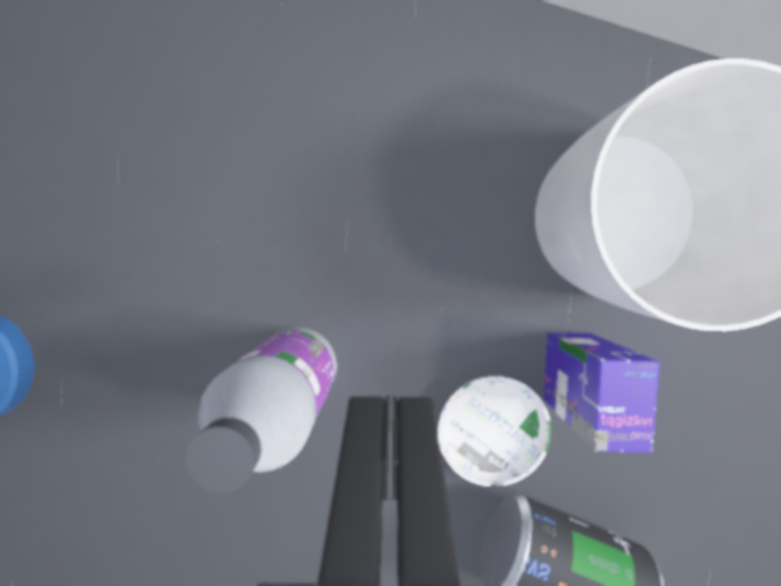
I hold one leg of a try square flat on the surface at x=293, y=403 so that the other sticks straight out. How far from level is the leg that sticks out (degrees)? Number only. 27
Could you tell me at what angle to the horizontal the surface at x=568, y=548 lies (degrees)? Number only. 46
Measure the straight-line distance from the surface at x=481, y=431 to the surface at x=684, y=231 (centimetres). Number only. 22
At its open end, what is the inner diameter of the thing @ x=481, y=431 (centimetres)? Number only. 8
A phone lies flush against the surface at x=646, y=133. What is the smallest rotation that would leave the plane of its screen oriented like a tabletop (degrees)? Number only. 81
